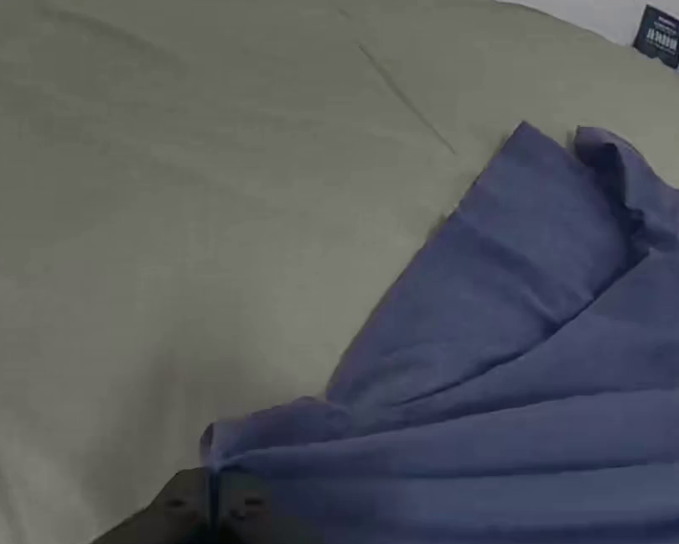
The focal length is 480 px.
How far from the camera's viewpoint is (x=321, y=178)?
0.335 m

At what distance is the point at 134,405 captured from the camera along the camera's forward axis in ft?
0.653

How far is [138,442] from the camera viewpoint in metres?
0.189

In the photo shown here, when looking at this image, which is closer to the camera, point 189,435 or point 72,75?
point 189,435

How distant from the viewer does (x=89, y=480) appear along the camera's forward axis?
0.171 meters

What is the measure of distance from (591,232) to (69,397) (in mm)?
365

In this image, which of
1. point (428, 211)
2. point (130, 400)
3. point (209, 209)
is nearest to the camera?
point (130, 400)

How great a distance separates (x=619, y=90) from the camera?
675mm

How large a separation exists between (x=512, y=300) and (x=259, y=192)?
175 millimetres

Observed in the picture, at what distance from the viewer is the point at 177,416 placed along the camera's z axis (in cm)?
20.1

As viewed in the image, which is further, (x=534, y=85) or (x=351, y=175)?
(x=534, y=85)

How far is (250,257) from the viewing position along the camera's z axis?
27.2cm

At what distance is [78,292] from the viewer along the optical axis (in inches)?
9.09

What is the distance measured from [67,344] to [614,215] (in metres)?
0.407

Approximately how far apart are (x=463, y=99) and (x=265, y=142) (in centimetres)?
24.3

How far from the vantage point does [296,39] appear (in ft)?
1.665

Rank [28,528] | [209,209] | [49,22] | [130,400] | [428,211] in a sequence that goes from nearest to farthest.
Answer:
[28,528]
[130,400]
[209,209]
[428,211]
[49,22]

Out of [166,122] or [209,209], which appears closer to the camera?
[209,209]

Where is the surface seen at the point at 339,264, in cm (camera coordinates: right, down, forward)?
(0.0, -0.5, 28.4)

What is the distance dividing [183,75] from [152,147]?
125 mm

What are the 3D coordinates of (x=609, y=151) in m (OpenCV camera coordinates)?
(0.256, -0.108, 0.398)

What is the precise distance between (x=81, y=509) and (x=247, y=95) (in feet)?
1.150

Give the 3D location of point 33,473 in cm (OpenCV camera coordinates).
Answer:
(-12.9, 9.0, 16.5)
